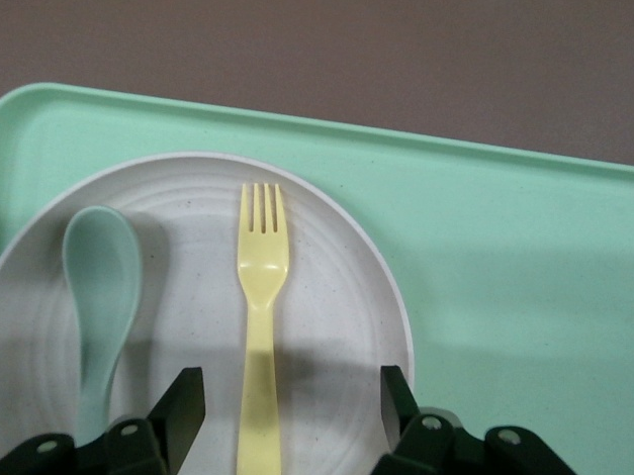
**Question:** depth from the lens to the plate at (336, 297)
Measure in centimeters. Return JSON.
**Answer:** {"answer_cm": 19.9}

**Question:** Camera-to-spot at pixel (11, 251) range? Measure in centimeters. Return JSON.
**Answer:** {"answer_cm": 17.2}

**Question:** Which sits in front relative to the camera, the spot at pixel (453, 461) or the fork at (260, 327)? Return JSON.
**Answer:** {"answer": "spot at pixel (453, 461)"}

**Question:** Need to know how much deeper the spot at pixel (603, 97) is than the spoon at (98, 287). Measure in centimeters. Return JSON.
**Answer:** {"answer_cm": 2.9}

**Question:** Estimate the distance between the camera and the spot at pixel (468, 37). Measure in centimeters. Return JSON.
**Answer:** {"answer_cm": 20.9}

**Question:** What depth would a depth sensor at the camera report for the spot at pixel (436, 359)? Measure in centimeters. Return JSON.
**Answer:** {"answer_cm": 20.4}

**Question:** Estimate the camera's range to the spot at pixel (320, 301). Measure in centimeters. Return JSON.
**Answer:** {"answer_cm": 19.9}

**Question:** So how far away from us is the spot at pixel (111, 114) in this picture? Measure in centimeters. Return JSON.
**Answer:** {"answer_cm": 19.9}

